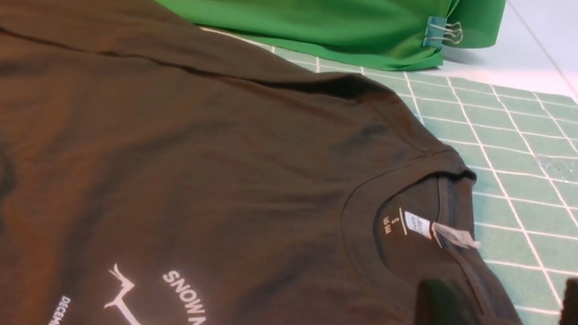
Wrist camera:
Give the depth of the shirt at pixel (135, 151) relative to the camera. Answer: 43.2cm
I'd like the distance from the camera to pixel (103, 75). Answer: 52.2cm
between pixel (408, 111) and pixel (83, 229) which is further from camera Answer: pixel (408, 111)
how much behind pixel (47, 262) is pixel (507, 58) Answer: 43.0cm
